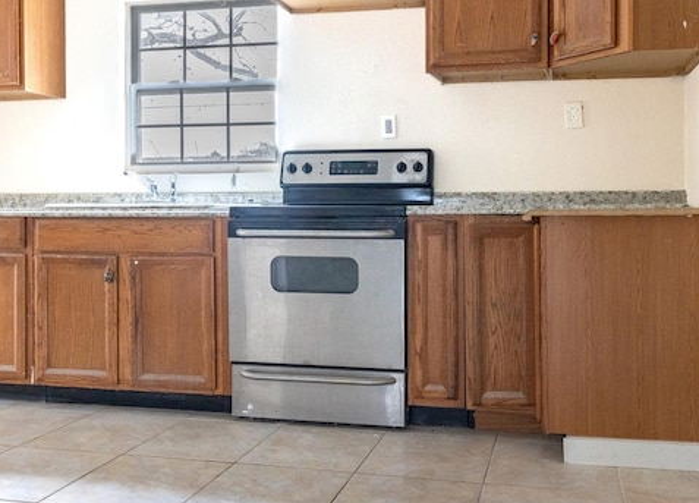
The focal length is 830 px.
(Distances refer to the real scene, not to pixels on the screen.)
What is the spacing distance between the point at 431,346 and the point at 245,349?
73cm

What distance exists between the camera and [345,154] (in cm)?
373

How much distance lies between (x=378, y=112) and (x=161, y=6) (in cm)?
125

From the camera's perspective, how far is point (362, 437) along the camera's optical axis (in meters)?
3.05

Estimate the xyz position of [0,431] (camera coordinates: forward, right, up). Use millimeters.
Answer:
(3058, -1306, -676)

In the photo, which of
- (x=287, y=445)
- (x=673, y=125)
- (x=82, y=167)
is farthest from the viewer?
(x=82, y=167)

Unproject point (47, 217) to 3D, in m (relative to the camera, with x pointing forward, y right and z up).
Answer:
(3.46, -1.28, 0.14)

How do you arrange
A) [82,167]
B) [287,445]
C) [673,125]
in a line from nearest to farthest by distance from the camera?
1. [287,445]
2. [673,125]
3. [82,167]

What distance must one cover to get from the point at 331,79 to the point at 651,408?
2021 millimetres

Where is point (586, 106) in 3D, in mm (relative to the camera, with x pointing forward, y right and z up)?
(3577, 1007, 618)

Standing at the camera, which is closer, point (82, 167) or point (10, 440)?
point (10, 440)

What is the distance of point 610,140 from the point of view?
11.7 feet

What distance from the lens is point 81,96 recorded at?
414 centimetres

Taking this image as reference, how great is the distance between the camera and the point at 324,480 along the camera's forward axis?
254 cm

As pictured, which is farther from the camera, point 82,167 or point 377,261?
point 82,167

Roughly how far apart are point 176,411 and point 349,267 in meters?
0.95

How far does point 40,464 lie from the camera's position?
2.66m

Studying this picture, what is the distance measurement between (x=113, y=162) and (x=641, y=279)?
2.61 metres

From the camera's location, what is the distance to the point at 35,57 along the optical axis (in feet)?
12.9

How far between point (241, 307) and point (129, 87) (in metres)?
1.49

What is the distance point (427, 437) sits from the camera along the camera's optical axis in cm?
306

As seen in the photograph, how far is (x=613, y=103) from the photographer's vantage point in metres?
3.55

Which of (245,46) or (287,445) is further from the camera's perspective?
(245,46)
